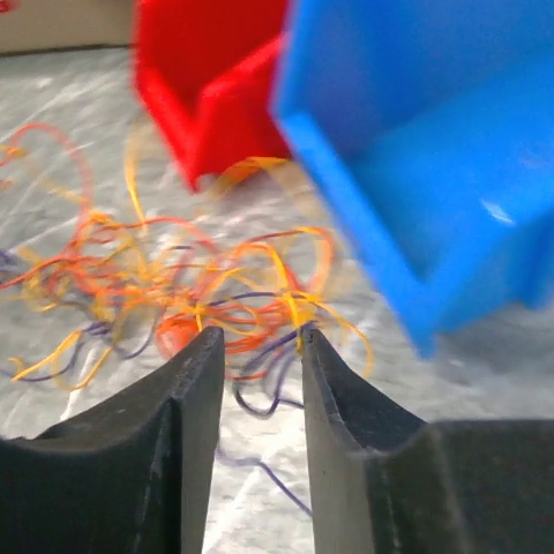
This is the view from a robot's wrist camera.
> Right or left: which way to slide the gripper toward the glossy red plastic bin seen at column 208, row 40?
left
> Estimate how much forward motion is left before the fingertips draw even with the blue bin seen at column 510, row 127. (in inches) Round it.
6 inches
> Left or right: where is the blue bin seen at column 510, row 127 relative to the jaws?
right
